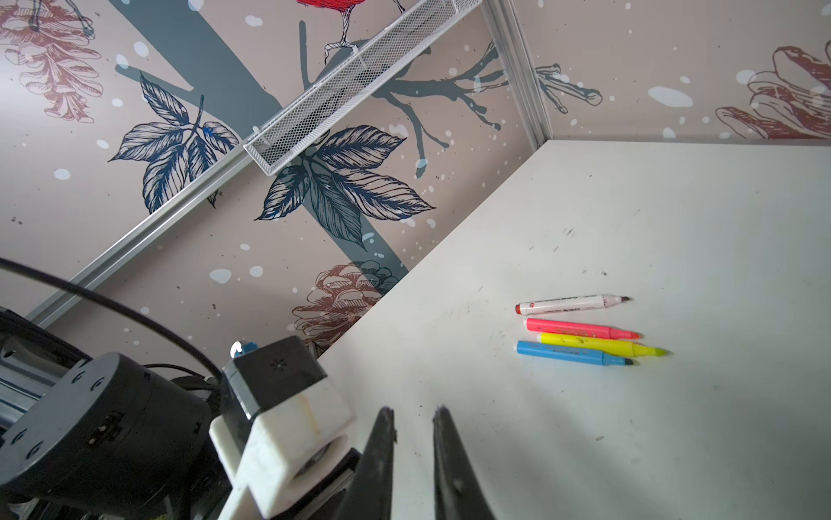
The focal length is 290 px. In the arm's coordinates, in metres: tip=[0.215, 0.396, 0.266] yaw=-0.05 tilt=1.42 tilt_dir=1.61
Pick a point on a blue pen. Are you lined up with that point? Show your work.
Blue pen: at (590, 356)
Spot straight below the gripper: below the image
Offset right in the image ≈ 0.080 m
Offset up in the image ≈ 0.145 m
Image right, in the arm's axes = (cos(yaw), sin(yaw)) = (cos(-0.05), sin(-0.05)) = (0.999, -0.050)
Image up, in the arm's axes = (-sin(yaw), cos(yaw)) = (0.050, 0.999)
Move = offset right * image right + offset up * image up = 0.080 * (0.999, -0.050) + 0.145 * (0.050, 0.999) = (0.087, 0.141) m
New position = tip + move = (0.215, 0.396) + (0.087, 0.141) = (0.302, 0.537) m
Distance to move = sqrt(0.087^2 + 0.141^2) = 0.166 m
Lined up (within 0.02 m)? 0.166 >= 0.02, so no
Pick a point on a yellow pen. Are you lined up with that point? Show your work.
Yellow pen: at (616, 347)
Spot straight below the gripper: below the image
Offset right in the image ≈ 0.107 m
Offset up in the image ≈ 0.147 m
Image right, in the arm's axes = (cos(yaw), sin(yaw)) = (cos(-0.05), sin(-0.05)) = (0.999, -0.050)
Image up, in the arm's axes = (-sin(yaw), cos(yaw)) = (0.050, 0.999)
Move = offset right * image right + offset up * image up = 0.107 * (0.999, -0.050) + 0.147 * (0.050, 0.999) = (0.114, 0.142) m
New position = tip + move = (0.215, 0.396) + (0.114, 0.142) = (0.329, 0.538) m
Distance to move = sqrt(0.114^2 + 0.142^2) = 0.182 m
Lined up (within 0.02 m)? 0.182 >= 0.02, so no
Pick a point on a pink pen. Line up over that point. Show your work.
Pink pen: at (538, 326)
Spot straight below the gripper: below the image
Offset right in the image ≈ 0.043 m
Offset up in the image ≈ 0.203 m
Image right, in the arm's axes = (cos(yaw), sin(yaw)) = (cos(-0.05), sin(-0.05)) = (0.999, -0.050)
Image up, in the arm's axes = (-sin(yaw), cos(yaw)) = (0.050, 0.999)
Move = offset right * image right + offset up * image up = 0.043 * (0.999, -0.050) + 0.203 * (0.050, 0.999) = (0.053, 0.201) m
New position = tip + move = (0.215, 0.396) + (0.053, 0.201) = (0.268, 0.597) m
Distance to move = sqrt(0.053^2 + 0.201^2) = 0.208 m
Lined up to begin with (within 0.02 m)? 0.208 >= 0.02, so no
